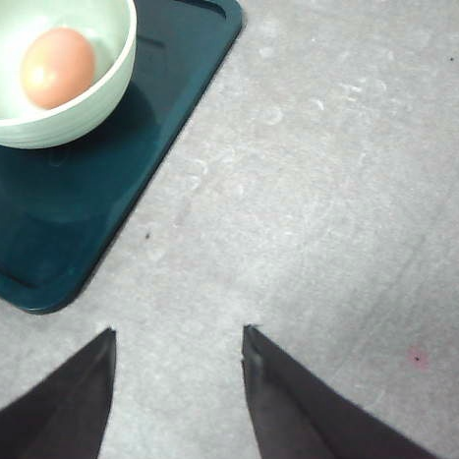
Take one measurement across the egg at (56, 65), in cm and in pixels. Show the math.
True size ≈ 5.1 cm
Edges: (21, 83), (92, 48)
Size in the image = sqrt((92 - 21)^2 + (83 - 48)^2) = 79 px
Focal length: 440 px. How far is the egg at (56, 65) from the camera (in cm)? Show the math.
Depth = focal length * true size / size in the image = 440 * 5.1 / 79 = 28.4 cm
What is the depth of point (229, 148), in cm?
28.9
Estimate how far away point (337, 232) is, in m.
0.259
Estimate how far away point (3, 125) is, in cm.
22.8
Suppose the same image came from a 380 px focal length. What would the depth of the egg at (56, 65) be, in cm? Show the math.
Depth = focal length * true size / size in the image = 380 * 5.1 / 79 = 24.5 cm
